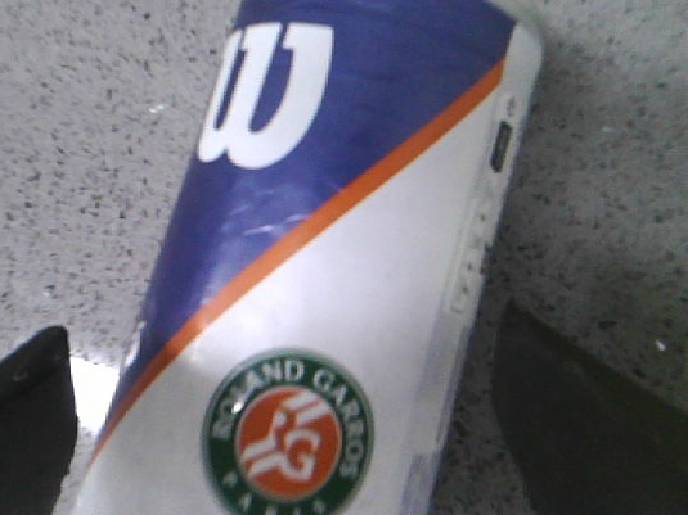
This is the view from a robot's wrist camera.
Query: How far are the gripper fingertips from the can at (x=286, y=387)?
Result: 0.005 m
